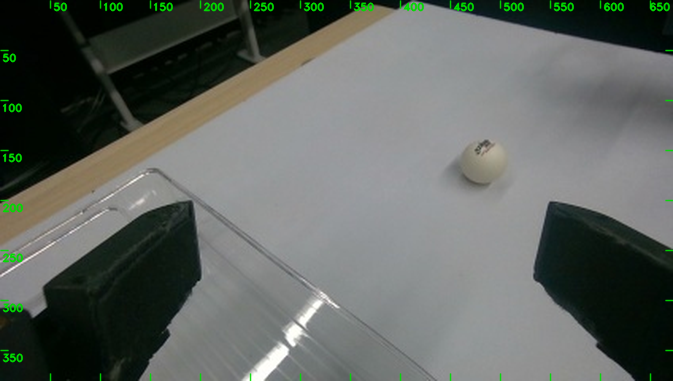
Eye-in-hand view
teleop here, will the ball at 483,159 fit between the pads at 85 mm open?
yes
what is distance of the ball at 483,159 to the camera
approximately 301 mm
